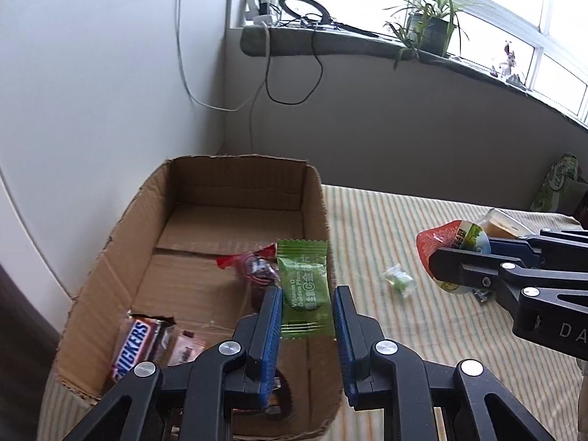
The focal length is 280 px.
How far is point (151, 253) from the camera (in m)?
0.249
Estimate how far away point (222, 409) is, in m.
0.055
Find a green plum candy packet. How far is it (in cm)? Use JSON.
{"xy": [304, 284], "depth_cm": 12.4}
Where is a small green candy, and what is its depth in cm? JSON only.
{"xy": [398, 279], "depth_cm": 26.0}
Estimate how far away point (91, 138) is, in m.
0.210
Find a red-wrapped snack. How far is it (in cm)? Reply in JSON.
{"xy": [254, 268], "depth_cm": 21.4}
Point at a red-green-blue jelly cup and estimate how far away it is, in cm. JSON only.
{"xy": [456, 240], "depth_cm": 14.3}
